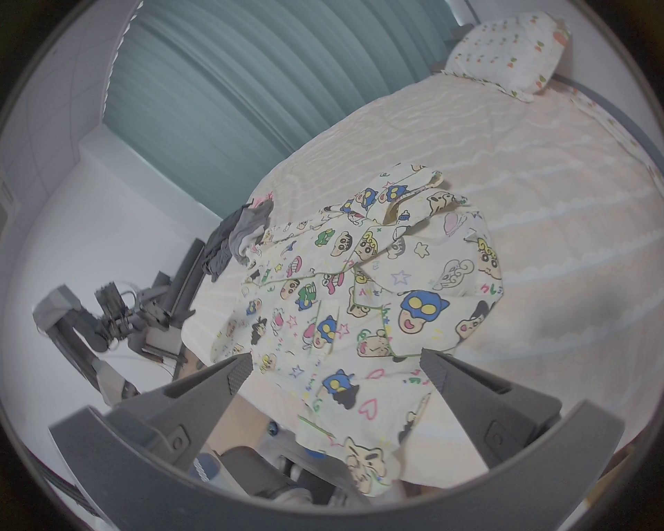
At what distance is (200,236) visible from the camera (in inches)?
86.27

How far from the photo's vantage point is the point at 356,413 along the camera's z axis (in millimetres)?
156

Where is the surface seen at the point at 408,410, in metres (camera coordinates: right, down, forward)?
(0.071, 0.133, 0.130)

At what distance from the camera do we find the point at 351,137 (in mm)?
654

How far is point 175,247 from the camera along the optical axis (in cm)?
197.2

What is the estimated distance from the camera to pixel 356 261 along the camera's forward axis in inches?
10.85

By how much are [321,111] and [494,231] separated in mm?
1559

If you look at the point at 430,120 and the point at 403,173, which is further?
the point at 430,120

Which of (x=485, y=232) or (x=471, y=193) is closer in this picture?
(x=485, y=232)

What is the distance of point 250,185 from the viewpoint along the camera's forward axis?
6.083 ft

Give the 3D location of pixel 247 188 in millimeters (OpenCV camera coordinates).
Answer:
(-987, -912, 1891)

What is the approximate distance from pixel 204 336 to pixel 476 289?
0.770 metres

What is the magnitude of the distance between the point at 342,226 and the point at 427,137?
31.3 cm

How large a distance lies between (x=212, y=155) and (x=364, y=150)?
1.902 metres

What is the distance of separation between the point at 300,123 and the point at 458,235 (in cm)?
161.5

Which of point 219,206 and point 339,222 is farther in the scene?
point 219,206

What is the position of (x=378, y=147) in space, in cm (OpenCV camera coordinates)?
(13.8, -34.3, 45.3)

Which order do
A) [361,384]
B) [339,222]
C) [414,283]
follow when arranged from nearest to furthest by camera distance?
[361,384]
[414,283]
[339,222]

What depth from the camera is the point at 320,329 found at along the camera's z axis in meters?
0.260

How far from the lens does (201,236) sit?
2.191 m

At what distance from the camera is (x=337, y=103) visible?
1081mm

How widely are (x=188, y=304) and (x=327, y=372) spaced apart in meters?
2.418

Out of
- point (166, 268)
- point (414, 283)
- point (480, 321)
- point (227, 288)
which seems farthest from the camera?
point (166, 268)
